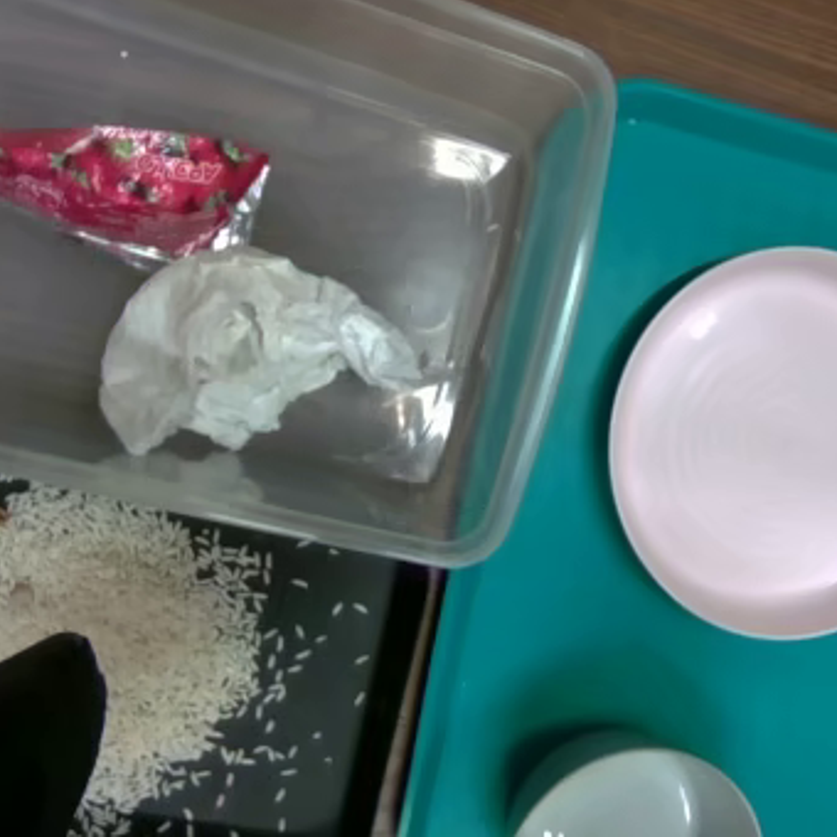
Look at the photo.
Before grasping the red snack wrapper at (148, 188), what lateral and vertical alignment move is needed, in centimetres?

left 14 / up 0

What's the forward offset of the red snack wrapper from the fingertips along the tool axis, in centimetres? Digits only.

26

